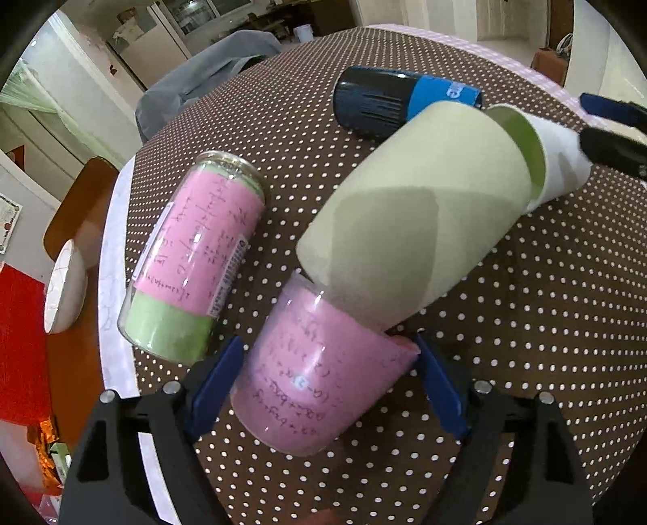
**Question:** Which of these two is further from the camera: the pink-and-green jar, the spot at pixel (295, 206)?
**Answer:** the spot at pixel (295, 206)

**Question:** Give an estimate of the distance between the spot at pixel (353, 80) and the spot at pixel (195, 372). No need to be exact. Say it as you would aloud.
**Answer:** twenty centimetres

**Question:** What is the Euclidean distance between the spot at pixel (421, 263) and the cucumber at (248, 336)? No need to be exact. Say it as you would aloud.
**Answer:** no cucumber in this image

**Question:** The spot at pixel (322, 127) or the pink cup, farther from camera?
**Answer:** the spot at pixel (322, 127)

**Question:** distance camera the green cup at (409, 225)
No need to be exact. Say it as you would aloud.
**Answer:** eight centimetres

